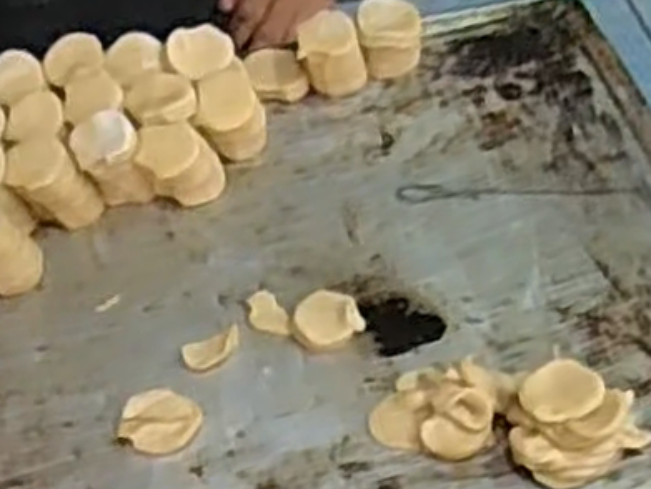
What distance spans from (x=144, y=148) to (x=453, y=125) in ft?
0.542

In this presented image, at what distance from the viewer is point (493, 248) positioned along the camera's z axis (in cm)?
56.1

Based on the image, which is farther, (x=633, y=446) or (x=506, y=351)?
(x=506, y=351)

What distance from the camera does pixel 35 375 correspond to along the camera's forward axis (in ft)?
1.712

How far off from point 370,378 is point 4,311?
0.178 metres

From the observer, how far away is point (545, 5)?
2.210 ft

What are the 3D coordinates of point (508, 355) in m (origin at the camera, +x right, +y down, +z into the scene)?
(0.082, 0.050, 0.517)

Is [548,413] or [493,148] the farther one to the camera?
[493,148]

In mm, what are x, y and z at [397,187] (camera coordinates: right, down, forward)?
(36, -29, 592)

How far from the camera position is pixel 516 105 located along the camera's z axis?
0.626 metres

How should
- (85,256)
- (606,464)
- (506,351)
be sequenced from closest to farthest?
(606,464)
(506,351)
(85,256)

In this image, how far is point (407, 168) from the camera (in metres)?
0.598

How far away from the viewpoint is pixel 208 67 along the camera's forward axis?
1.949 feet

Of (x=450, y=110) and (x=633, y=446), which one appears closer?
(x=633, y=446)

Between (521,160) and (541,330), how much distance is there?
0.111 m

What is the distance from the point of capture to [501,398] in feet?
1.586

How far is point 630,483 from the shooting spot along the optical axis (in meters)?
0.466

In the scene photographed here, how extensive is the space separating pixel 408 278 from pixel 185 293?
0.106m

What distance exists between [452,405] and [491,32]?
26.8 cm

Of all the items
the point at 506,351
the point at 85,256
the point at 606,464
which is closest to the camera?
the point at 606,464

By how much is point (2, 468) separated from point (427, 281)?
0.210m

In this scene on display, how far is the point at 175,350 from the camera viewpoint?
52.6 centimetres

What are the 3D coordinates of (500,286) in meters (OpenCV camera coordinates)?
(0.082, 0.020, 0.546)
